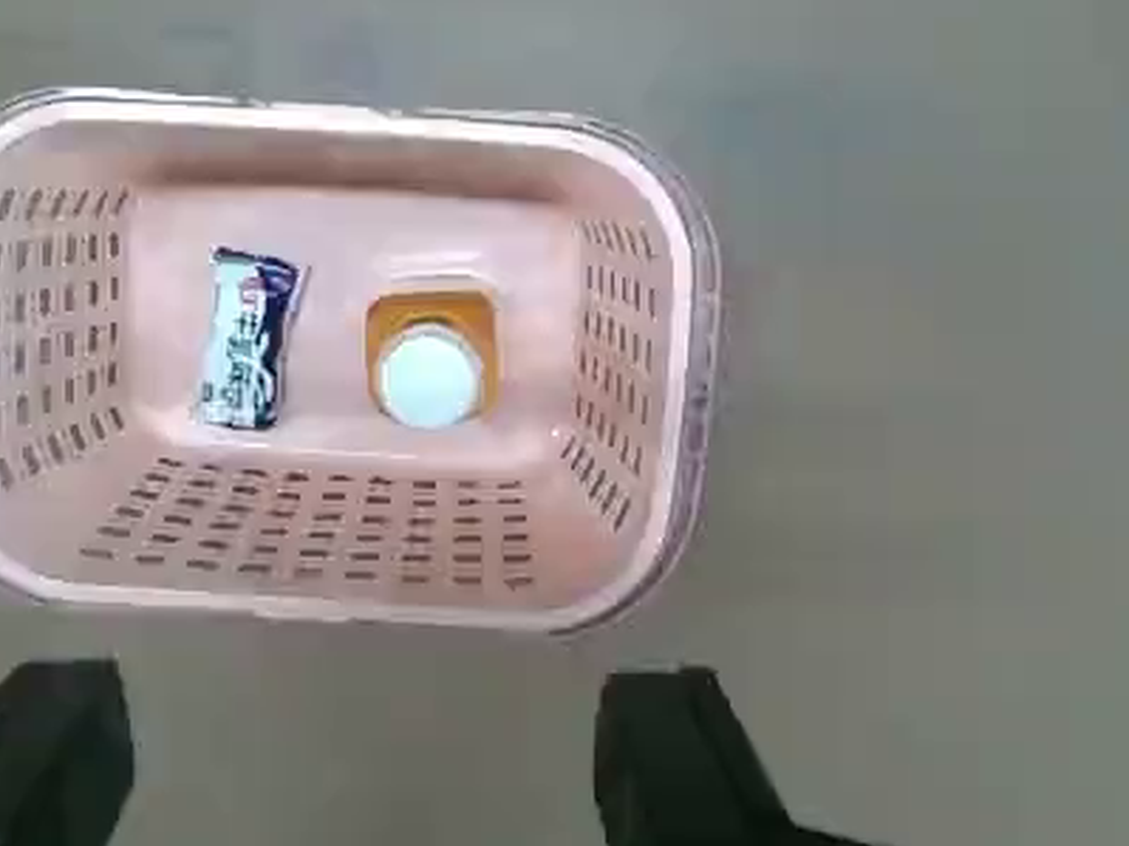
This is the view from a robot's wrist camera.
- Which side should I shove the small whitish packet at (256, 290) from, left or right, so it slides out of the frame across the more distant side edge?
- Left.
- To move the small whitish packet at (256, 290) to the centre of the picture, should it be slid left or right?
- Right.
